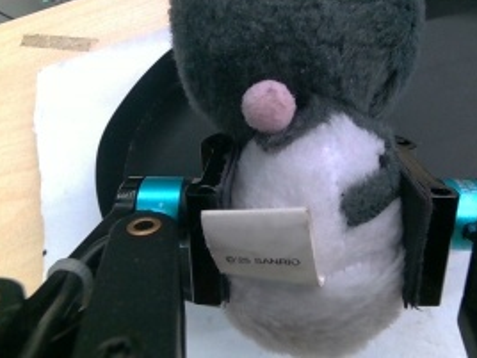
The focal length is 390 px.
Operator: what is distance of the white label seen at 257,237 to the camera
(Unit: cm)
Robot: about 7.3 cm
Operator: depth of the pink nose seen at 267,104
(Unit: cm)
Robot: about 7.4 cm
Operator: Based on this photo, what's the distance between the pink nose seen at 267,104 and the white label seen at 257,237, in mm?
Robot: about 25 mm
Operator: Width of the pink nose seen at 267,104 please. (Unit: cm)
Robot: about 1.0 cm
